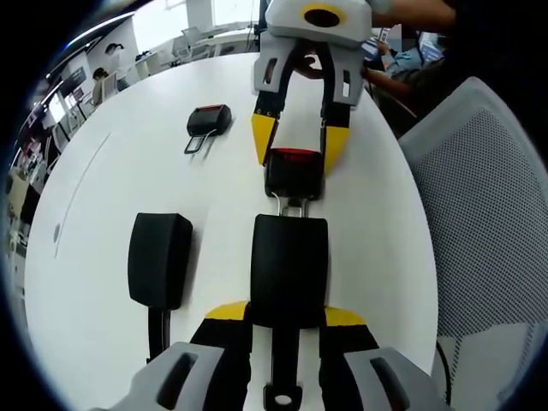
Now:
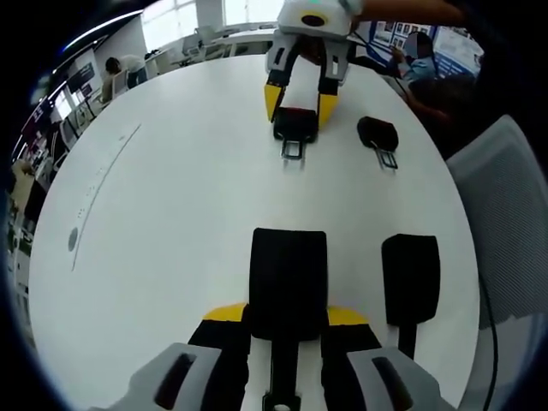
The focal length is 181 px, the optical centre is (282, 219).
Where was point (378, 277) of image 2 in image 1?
hidden
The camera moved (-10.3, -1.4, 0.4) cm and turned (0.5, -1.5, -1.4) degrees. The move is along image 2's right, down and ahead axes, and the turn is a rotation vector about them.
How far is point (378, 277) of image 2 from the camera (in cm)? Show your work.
In image 1: hidden, so can't triangulate
Depth: about 13.5 cm
